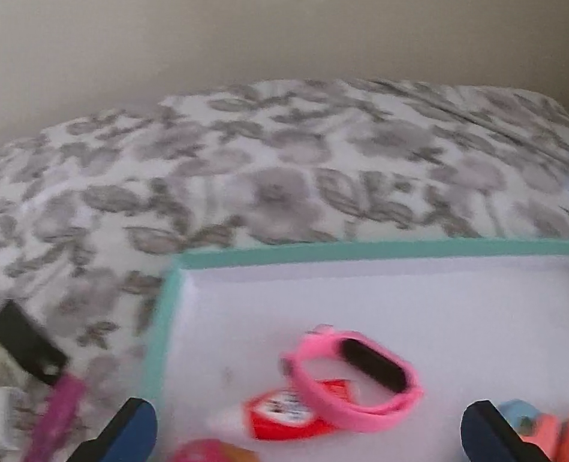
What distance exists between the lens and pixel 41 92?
0.439 meters

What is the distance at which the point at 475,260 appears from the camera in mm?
206

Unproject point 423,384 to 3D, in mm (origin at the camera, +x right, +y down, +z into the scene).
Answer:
(73, 79, 171)

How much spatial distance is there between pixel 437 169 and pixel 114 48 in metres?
0.416

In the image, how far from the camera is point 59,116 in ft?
1.531

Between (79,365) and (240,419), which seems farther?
(79,365)

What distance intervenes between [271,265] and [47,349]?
153 mm

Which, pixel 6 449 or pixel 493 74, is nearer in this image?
pixel 6 449

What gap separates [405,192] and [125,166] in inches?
10.16

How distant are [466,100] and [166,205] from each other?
12.83 inches

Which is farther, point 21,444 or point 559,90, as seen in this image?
point 559,90

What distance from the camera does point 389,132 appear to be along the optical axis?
32.0 centimetres

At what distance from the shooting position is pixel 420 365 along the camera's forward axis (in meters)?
0.179

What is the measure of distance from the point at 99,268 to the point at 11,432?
0.454 feet

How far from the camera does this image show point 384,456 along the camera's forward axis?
0.493ft

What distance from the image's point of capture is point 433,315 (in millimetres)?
197

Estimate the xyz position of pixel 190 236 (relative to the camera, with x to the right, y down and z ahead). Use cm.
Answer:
(-6.8, 0.3, 26.2)

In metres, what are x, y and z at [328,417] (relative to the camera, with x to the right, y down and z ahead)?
(0.019, 0.080, 0.144)

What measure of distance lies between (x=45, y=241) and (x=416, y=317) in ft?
1.015

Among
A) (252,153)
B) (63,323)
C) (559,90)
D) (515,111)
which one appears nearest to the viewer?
(63,323)

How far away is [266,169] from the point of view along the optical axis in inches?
11.26

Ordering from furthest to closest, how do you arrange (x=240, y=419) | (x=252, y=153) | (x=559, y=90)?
(x=559, y=90) > (x=252, y=153) > (x=240, y=419)

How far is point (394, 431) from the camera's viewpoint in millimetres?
157
